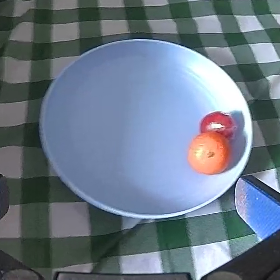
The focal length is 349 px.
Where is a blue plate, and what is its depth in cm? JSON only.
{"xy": [97, 109], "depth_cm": 33.6}
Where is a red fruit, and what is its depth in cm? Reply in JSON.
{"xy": [219, 124], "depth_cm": 30.5}
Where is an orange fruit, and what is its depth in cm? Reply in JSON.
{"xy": [208, 153], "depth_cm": 28.7}
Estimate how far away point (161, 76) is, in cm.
36.1
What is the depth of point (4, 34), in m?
0.401
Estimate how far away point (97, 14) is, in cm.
43.0
